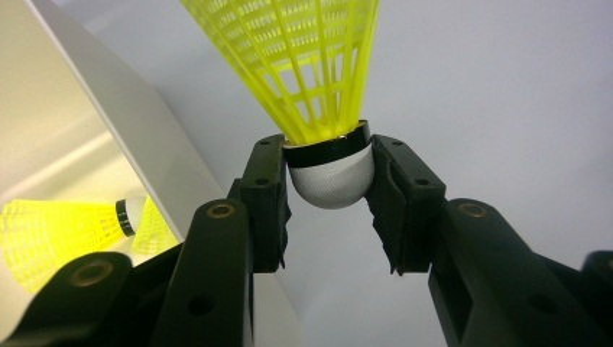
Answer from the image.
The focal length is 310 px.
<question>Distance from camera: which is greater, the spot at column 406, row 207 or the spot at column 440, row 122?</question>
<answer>the spot at column 440, row 122</answer>
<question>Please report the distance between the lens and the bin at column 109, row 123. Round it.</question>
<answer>approx. 10 centimeters</answer>
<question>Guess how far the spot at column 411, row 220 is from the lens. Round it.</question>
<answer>approx. 8 centimeters</answer>
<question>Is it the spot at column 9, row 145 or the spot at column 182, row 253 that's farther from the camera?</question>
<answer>the spot at column 9, row 145</answer>
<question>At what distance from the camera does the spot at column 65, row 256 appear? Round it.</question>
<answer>approx. 19 centimeters</answer>
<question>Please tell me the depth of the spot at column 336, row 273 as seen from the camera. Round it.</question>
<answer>approx. 25 centimeters</answer>
